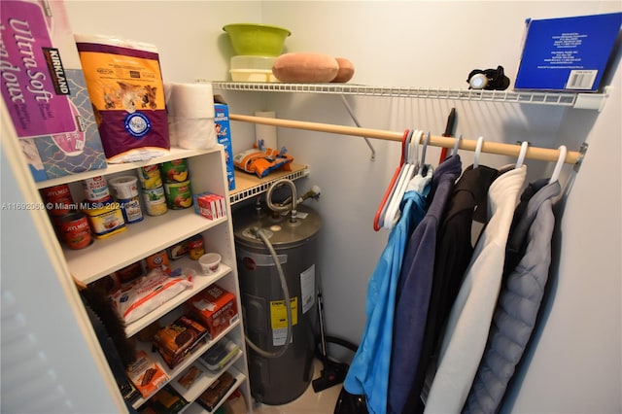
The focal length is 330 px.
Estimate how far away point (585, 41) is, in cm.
81.9
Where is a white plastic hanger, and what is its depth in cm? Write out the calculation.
Location: (402, 182)
Endpoints: (387, 228), (420, 130)
Apparent span = √((420 - 387)² + (228 - 130)²) = 103 px
Real span ≈ 29.3 cm
Distance from the camera = focal length · real span / apparent span = 330 · 29.3 / 103 = 93.9 cm
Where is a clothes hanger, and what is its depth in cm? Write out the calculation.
Location: (393, 182)
Endpoints: (375, 229), (410, 130)
Apparent span = √((410 - 375)² + (229 - 130)²) = 105 px
Real span ≈ 29.0 cm
Distance from the camera = focal length · real span / apparent span = 330 · 29.0 / 105 = 91.1 cm
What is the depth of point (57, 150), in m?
0.805
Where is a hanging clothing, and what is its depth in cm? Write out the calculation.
Location: (475, 301)
Endpoints: (442, 412), (514, 169)
Apparent span = √((514 - 442)² + (412 - 169)²) = 253 px
Real span ≈ 59.3 cm
Distance from the camera = focal length · real span / apparent span = 330 · 59.3 / 253 = 77.3 cm
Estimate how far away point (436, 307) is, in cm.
82.1
